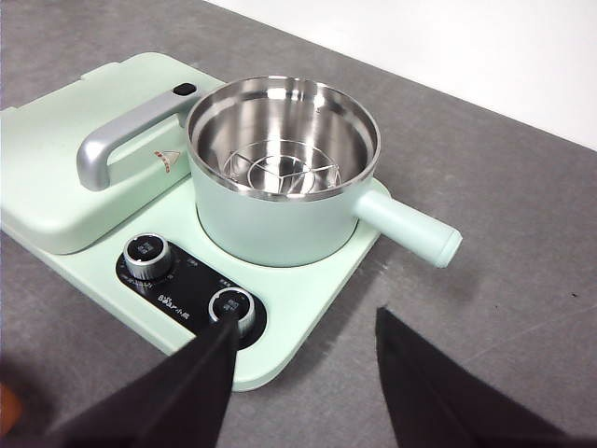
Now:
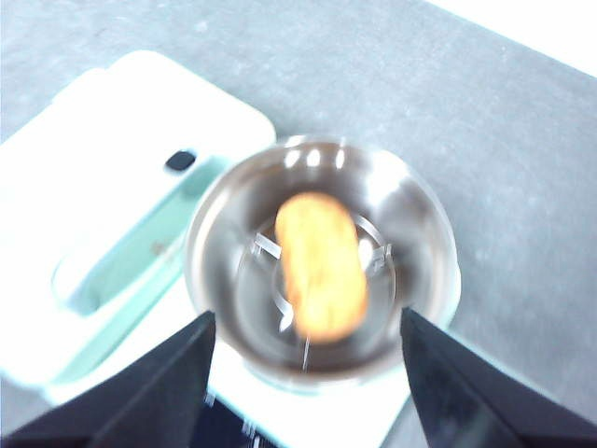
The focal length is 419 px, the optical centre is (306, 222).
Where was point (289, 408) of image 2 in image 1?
[258, 270]
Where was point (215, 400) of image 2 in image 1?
[198, 261]
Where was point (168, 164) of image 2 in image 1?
[174, 91]
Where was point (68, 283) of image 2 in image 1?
[96, 149]
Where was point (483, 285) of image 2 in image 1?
hidden
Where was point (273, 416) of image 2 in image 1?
[245, 275]
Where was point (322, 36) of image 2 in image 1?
hidden
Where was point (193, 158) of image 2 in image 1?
[194, 88]
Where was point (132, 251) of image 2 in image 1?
[141, 153]
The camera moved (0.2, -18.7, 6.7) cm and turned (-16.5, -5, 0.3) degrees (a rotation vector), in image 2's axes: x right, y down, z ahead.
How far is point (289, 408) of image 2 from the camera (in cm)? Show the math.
In image 1: (258, 270)
Lens distortion: small
Without the rotation = (258, 270) rotated by (16.5, 5, -0.3) degrees = (295, 149)
Shift in y = 149 - 408 = -259 px
Pixels from centre = 149 - 222 = -73 px
Depth = (focal length * move down - pixels from centre * move ahead) / shift = (419 * (-18.7) - (-73) * 6.7) / (-259) = (-7835.3 - (-489.1)) / (-259) = -7346.2 / (-259) = 28.4 cm
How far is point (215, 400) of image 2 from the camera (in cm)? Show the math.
In image 1: (198, 261)
Lens distortion: small
Without the rotation = (198, 261) rotated by (16.5, 5, -0.3) degrees = (235, 140)
Shift in y = 140 - 400 = -260 px
Pixels from centre = 140 - 222 = -82 px
Depth = (focal length * move down - pixels from centre * move ahead) / shift = (419 * (-18.7) - (-82) * 6.7) / (-260) = (-7835.3 - (-549.4)) / (-260) = -7285.9 / (-260) = 28.0 cm
